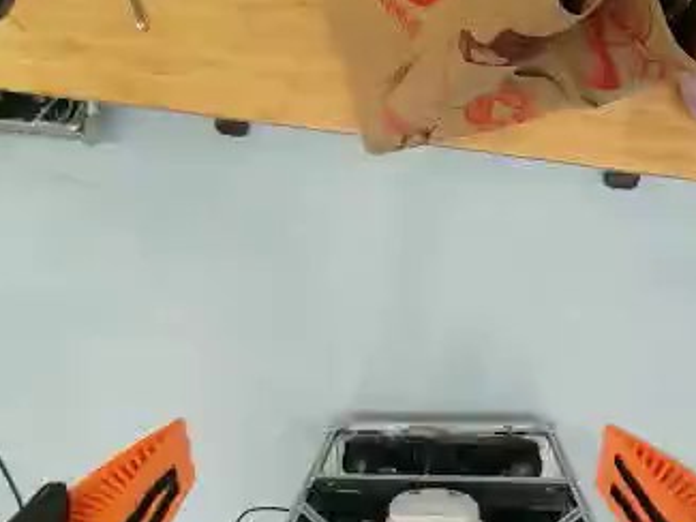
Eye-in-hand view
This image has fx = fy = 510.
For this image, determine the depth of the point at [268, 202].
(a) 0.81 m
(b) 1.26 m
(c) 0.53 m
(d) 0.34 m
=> (b)
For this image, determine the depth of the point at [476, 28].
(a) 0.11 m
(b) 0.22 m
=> (b)
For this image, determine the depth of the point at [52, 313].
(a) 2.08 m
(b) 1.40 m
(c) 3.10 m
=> (b)
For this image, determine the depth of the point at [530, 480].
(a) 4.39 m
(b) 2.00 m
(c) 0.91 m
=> (c)
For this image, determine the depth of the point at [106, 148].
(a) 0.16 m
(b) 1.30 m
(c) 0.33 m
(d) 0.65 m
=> (b)
